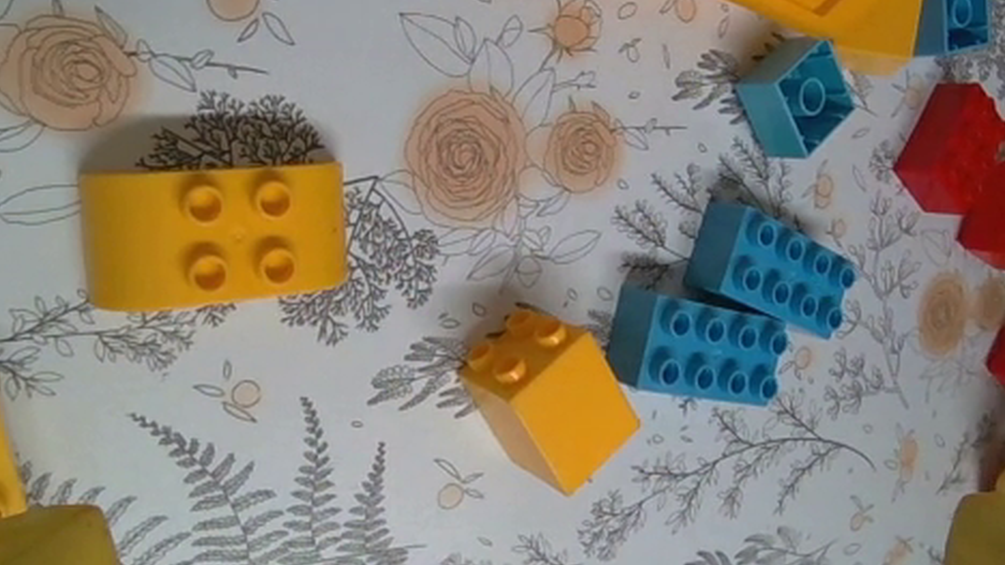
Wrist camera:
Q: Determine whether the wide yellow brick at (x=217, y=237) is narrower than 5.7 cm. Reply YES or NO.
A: YES.
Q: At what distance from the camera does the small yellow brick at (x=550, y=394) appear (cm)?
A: The small yellow brick at (x=550, y=394) is at a depth of 23.4 cm.
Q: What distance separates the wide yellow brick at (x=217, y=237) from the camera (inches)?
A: In this image, the depth of the wide yellow brick at (x=217, y=237) is roughly 7.7 in.
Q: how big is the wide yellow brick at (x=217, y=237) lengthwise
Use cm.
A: The true length of the wide yellow brick at (x=217, y=237), not its pixel size, is 6.0 cm.
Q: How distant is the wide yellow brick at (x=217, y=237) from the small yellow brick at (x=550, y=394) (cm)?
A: The distance of the small yellow brick at (x=550, y=394) from the wide yellow brick at (x=217, y=237) is about 9.9 cm.
